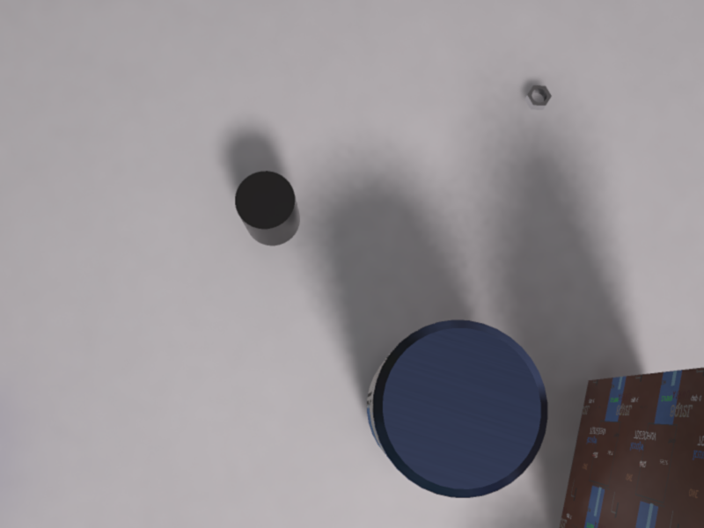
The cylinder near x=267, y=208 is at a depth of 40 centimeters.
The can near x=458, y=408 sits 31 centimeters from the camera.
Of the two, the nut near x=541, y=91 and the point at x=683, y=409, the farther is the nut near x=541, y=91.
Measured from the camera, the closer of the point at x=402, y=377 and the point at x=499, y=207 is the point at x=402, y=377.
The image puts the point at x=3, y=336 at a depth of 42 centimeters.
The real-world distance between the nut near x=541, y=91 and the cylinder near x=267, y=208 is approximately 18 centimeters.
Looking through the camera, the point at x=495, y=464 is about 30 centimeters away.
